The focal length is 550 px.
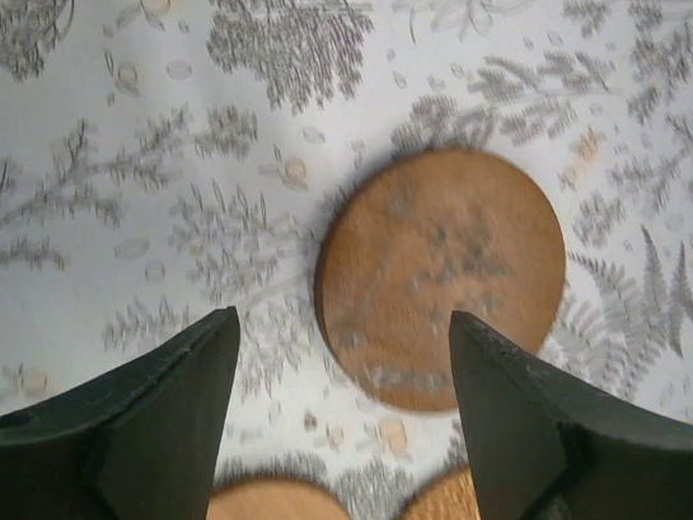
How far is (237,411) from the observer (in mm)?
213

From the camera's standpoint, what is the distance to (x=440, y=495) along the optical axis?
0.245 metres

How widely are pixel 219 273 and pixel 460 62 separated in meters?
0.124

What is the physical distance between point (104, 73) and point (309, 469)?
169mm

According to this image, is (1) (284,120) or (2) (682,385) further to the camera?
(2) (682,385)

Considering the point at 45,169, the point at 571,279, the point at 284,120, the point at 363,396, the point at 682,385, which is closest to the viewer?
the point at 45,169

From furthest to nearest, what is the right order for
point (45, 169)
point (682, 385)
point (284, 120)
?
point (682, 385), point (284, 120), point (45, 169)

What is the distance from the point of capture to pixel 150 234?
0.191 meters

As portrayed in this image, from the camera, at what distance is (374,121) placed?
20.7cm

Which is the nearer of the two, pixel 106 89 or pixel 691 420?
pixel 106 89

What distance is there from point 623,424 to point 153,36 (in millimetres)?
175

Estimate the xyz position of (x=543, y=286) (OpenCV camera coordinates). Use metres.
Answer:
(0.084, 0.011, 0.233)

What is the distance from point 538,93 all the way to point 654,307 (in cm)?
12.6

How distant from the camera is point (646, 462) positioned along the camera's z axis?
5.1 centimetres

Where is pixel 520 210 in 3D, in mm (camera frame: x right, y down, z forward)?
(71, -20, 221)

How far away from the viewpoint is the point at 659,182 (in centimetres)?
25.6

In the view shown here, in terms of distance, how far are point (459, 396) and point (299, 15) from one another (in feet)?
0.459

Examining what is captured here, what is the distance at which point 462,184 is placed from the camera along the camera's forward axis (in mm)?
212

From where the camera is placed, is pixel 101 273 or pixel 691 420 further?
pixel 691 420

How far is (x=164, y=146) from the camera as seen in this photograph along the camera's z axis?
7.34 inches

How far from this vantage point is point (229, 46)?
187 millimetres

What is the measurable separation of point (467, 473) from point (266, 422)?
9.7 centimetres

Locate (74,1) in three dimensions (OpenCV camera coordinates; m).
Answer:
(-0.086, -0.081, 0.170)
